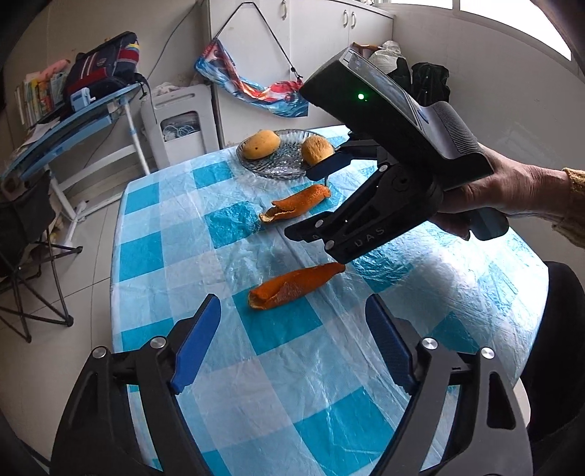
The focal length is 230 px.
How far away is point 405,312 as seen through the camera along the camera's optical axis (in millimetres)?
163

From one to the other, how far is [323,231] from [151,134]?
1.093 metres

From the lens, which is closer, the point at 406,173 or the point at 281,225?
the point at 406,173

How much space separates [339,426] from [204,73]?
3.755 feet

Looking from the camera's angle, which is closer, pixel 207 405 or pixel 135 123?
pixel 207 405

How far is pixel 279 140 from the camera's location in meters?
0.325

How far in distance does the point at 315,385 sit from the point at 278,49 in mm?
1257

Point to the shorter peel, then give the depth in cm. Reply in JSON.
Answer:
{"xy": [293, 286], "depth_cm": 16.4}

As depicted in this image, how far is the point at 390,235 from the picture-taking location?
0.125 meters

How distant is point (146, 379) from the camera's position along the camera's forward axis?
50 millimetres

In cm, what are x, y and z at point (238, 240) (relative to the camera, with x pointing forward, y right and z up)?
(21.7, -5.1, -0.3)

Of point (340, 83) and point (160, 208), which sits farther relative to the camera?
point (160, 208)

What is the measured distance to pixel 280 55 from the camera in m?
0.862

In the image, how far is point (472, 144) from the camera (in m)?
0.086

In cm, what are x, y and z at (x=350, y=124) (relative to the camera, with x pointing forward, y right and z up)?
(9.7, 2.9, 5.5)

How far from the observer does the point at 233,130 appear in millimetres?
1076

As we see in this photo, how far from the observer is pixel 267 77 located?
92.9 centimetres

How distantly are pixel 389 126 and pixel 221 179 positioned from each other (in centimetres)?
24.4
